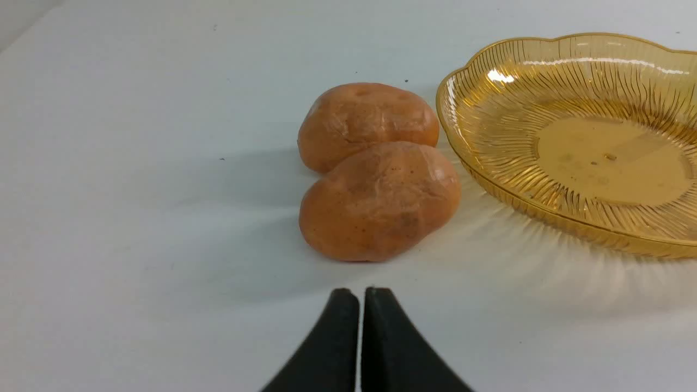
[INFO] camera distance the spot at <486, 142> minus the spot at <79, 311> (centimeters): 9.2
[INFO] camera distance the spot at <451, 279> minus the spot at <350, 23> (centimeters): -27.2
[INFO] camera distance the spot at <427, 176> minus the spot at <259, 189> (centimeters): -8.5
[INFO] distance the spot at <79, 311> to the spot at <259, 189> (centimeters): 13.0
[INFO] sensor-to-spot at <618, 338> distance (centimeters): 25.2
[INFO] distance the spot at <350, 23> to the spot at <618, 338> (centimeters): 42.6
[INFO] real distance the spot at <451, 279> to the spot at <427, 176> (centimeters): 6.5
